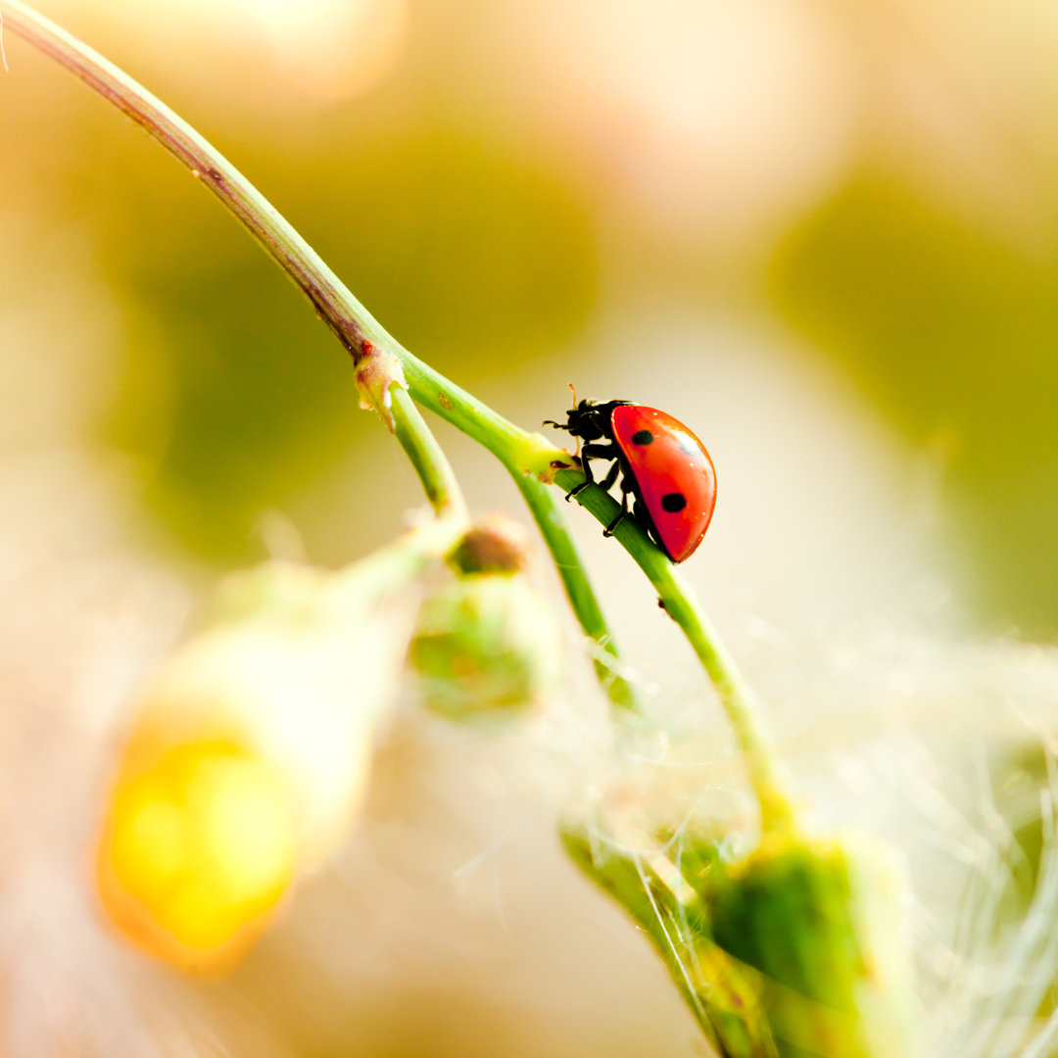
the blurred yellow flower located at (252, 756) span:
0.017 m
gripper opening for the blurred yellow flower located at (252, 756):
0.009 m
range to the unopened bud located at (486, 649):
0.043 m
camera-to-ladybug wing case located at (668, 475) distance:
0.046 m
